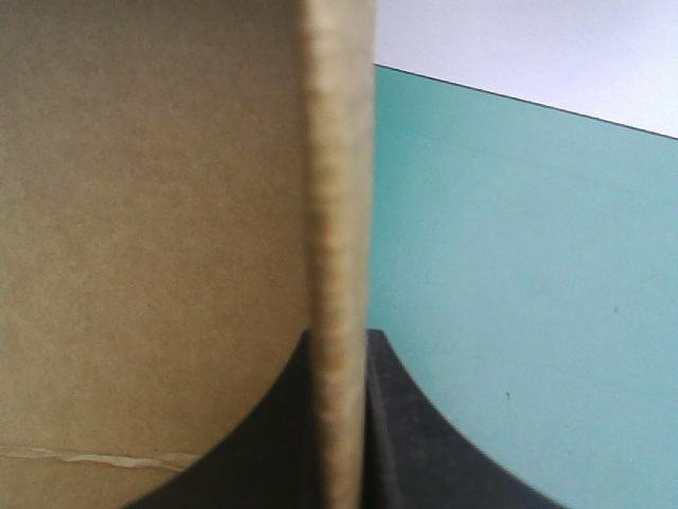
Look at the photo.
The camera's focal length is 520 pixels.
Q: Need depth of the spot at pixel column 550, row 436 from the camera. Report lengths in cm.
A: The spot at pixel column 550, row 436 sits about 31.2 cm away.
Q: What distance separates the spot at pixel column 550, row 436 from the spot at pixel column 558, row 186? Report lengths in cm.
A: Straight line: 17.0 cm.
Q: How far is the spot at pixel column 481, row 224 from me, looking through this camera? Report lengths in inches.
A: It's about 14.7 in away.
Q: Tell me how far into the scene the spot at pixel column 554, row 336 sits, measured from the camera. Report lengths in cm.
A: Close to 33.5 cm.
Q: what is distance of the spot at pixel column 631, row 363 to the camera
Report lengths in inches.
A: It's 12.7 in away.
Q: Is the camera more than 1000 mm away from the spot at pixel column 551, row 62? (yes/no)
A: no
